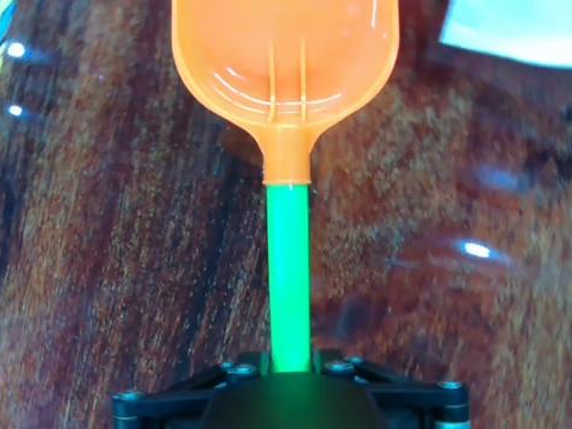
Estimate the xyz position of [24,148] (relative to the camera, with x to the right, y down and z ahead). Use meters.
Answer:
(-0.165, -0.042, 0.344)

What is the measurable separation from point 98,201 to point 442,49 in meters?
0.236

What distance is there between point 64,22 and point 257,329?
22.7 centimetres

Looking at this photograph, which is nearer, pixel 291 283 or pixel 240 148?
pixel 291 283

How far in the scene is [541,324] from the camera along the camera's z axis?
1.112ft

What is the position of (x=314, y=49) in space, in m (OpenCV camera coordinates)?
(0.009, -0.051, 0.166)

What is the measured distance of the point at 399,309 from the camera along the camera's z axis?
0.342 metres

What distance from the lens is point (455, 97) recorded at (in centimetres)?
33.4

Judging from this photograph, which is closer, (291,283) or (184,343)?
(291,283)

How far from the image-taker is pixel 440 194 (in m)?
0.337

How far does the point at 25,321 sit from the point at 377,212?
23.7 centimetres

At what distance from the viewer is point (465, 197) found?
0.337m

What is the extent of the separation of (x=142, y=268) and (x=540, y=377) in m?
0.264

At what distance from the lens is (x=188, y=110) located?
340 mm

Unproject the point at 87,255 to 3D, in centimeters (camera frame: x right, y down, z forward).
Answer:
(-12.7, 2.6, 34.7)

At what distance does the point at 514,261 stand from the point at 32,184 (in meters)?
0.308

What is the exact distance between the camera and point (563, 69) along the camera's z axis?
1.085 feet

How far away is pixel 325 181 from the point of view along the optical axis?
0.339m

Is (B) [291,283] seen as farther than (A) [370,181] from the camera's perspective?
No

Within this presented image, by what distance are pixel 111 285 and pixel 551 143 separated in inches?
11.46

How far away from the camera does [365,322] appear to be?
343mm
